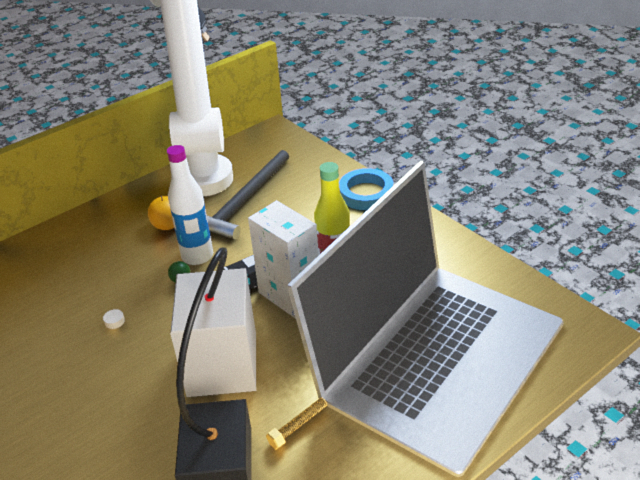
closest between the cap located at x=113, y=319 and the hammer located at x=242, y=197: cap
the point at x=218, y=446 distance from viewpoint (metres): 1.0
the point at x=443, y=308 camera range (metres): 1.3
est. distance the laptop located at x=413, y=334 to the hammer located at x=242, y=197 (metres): 0.5
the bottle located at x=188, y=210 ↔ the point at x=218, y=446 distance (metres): 0.5
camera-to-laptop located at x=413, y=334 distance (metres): 1.3
